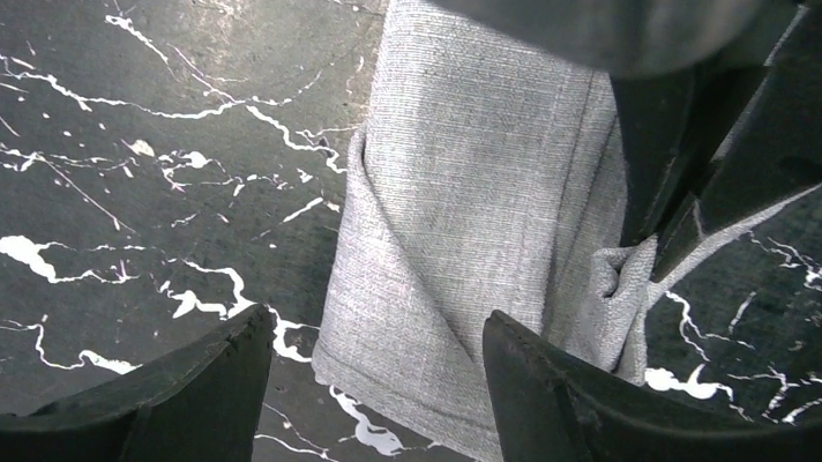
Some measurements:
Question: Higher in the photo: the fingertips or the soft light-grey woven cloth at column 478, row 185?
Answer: In the photo, the soft light-grey woven cloth at column 478, row 185 appears higher than the fingertips.

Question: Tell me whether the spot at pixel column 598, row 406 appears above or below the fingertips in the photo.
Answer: In the photo, the spot at pixel column 598, row 406 is below the fingertips.

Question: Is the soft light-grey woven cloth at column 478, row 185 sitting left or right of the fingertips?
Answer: From what I can see, right.

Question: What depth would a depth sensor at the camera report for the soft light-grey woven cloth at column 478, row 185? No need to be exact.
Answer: Its depth is about 0.17 m.

